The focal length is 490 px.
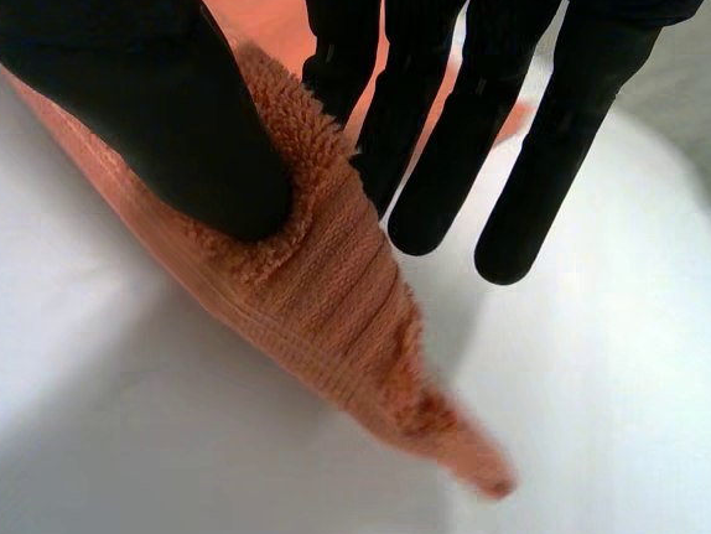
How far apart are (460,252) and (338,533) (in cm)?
13.4

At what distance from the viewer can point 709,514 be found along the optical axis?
173 mm

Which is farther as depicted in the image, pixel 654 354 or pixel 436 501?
pixel 654 354

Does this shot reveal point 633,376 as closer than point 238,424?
No

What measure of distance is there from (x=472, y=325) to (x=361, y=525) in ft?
0.299

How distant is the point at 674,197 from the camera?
0.427m

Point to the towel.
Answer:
[320,285]

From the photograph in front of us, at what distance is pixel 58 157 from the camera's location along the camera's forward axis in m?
0.156

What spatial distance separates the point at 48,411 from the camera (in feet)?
0.347

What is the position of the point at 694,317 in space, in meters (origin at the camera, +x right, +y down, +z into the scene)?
(0.193, 0.029, 0.276)

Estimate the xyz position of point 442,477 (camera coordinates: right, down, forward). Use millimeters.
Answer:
(25, 59, 137)

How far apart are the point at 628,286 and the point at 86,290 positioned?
0.259m

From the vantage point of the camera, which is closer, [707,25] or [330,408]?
[330,408]

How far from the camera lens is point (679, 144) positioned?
22.44 inches

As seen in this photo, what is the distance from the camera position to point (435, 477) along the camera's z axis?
136 millimetres

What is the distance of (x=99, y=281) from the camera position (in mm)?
133

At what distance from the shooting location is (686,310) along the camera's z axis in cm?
27.7

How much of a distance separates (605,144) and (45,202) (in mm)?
450
